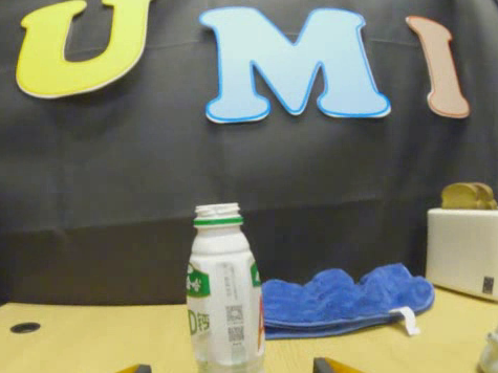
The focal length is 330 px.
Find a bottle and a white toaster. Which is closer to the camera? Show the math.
Bottle: at (226, 324), depth ≈ 25.9 cm
White toaster: at (482, 247), depth ≈ 44.7 cm
Depths: 25.9 < 44.7
Closer to the camera: bottle
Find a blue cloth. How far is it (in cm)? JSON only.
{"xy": [333, 305], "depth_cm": 44.0}
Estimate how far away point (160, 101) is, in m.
0.605
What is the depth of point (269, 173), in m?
0.616
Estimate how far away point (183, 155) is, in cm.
61.2
